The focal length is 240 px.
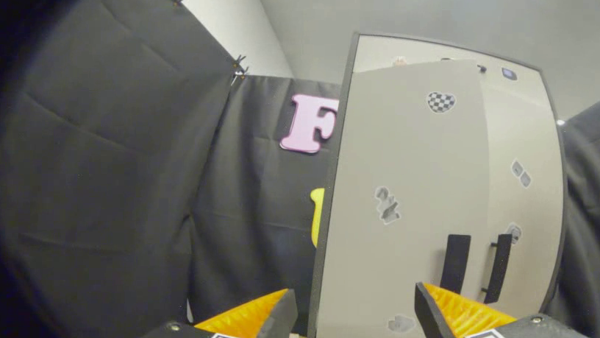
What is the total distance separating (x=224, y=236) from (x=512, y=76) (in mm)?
1198

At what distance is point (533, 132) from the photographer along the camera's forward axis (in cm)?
35.4

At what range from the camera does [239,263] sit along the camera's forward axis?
88.7 cm

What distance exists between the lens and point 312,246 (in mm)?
912

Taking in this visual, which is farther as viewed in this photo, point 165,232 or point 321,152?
point 321,152

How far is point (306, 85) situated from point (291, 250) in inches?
37.44

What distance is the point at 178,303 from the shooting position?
2.410ft

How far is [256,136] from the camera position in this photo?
3.605 feet

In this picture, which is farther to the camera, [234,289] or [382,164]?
[234,289]

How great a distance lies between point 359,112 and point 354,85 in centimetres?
9.1

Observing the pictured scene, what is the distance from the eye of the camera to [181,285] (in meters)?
0.789

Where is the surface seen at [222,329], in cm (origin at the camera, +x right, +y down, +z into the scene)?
(-4.3, 8.6, 8.4)

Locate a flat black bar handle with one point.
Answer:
(455,263)

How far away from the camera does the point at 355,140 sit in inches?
17.60

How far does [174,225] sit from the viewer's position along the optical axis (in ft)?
2.745

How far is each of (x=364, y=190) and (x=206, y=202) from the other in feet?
2.552

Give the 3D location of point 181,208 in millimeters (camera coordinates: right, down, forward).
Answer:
(-506, 177, 887)

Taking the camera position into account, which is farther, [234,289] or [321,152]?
[321,152]
